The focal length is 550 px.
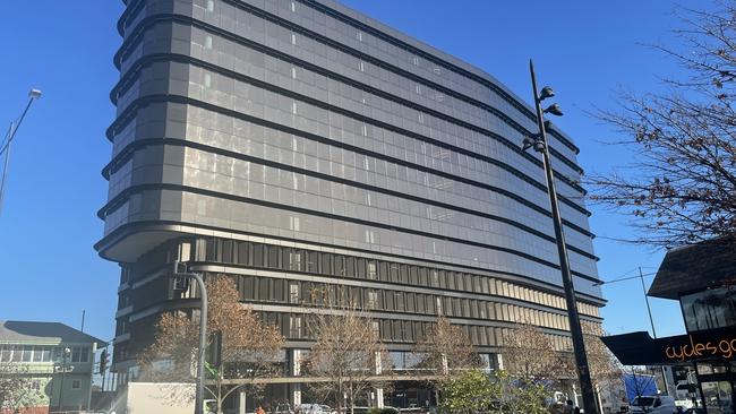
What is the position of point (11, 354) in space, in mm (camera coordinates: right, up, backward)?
(-44375, -18413, -68312)

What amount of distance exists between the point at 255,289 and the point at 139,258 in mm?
16628

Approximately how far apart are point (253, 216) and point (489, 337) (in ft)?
128

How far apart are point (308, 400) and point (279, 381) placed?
5.98 metres

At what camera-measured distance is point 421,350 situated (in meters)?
64.1

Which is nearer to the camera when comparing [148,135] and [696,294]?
[696,294]

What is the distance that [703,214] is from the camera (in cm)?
789

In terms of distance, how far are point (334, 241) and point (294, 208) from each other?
6.54 m

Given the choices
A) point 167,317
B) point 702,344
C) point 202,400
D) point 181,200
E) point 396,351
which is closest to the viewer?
point 202,400

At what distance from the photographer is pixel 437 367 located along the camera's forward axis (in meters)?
61.4

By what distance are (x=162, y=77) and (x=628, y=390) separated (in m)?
61.6

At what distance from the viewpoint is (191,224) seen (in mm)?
56781

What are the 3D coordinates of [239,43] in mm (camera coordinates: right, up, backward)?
(-15546, 19792, -66312)

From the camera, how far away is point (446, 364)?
62438mm

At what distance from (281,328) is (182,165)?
66.5ft

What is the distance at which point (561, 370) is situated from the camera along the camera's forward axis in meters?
64.5

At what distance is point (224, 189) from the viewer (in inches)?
2343

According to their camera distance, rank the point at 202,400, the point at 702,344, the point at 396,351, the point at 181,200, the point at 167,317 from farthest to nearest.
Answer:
the point at 396,351
the point at 181,200
the point at 167,317
the point at 702,344
the point at 202,400

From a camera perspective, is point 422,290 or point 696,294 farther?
point 422,290

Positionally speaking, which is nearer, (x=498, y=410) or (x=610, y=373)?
(x=498, y=410)

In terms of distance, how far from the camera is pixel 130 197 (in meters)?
57.8

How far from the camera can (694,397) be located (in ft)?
162

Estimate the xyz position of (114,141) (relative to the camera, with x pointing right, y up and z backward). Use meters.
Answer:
(-30.47, 7.84, -66.00)
